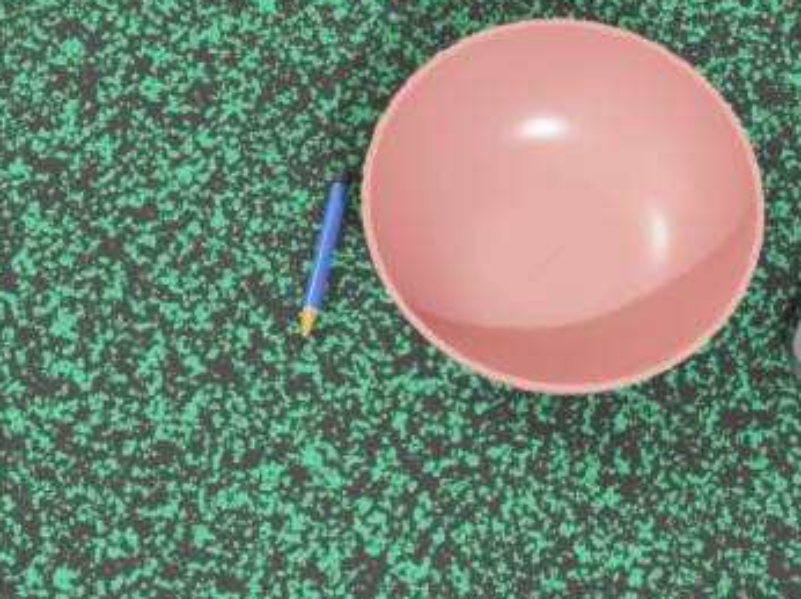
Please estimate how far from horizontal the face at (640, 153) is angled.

39 deg

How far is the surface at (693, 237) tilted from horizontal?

44 deg

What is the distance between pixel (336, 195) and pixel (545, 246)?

9.6 cm

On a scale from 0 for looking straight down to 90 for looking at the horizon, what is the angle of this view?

19 deg

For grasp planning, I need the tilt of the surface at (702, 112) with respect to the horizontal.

72 deg

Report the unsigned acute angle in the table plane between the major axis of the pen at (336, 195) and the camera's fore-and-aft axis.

9 deg

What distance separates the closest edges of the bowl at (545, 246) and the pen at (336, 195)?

3.0 cm

